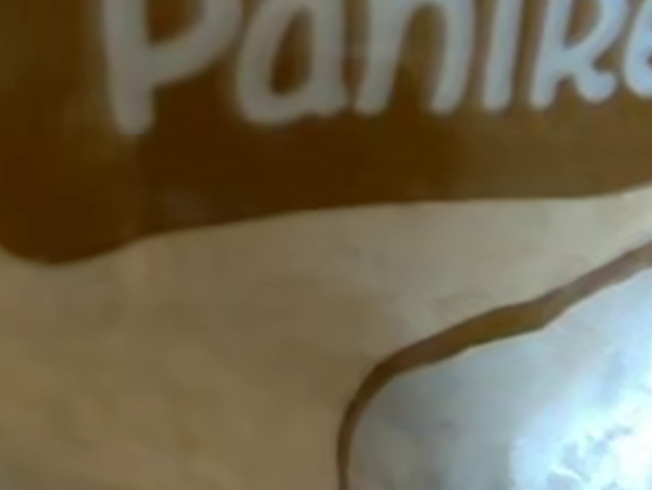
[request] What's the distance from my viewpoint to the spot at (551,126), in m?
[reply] 0.088
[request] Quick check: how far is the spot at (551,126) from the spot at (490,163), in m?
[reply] 0.008
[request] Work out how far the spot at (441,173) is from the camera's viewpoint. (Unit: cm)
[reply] 8.7
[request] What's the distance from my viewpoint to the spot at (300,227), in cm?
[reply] 8.5
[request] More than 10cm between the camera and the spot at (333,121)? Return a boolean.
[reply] false
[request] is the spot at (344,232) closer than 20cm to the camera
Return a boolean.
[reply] true
